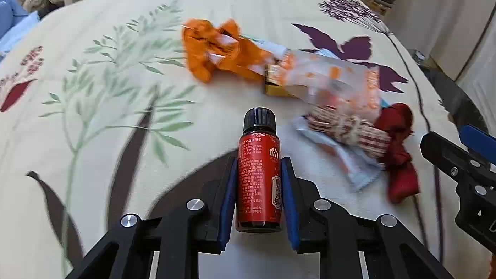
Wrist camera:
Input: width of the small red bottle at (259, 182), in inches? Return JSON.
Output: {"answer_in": 0.9}
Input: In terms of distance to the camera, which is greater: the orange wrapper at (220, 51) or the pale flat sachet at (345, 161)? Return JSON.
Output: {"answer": "orange wrapper"}
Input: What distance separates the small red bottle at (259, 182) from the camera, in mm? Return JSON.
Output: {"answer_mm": 99}
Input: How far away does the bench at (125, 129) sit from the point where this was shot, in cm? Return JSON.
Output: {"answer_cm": 14.2}
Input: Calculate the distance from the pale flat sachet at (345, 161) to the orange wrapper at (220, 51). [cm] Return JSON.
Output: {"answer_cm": 11.7}
